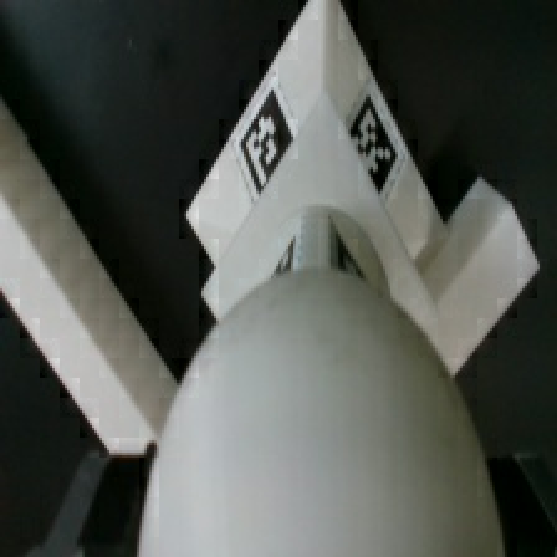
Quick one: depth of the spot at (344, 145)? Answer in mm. The camera is 121 mm from the spot at (344, 145).
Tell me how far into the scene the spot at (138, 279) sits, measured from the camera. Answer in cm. It's 20.0 cm away.
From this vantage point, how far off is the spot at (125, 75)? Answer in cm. 18.1 cm, roughly.
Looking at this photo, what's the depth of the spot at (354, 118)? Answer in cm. I'd estimate 16.3 cm.
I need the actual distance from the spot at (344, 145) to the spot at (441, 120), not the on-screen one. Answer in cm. I'd say 8.0 cm.
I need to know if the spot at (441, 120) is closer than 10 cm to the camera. No
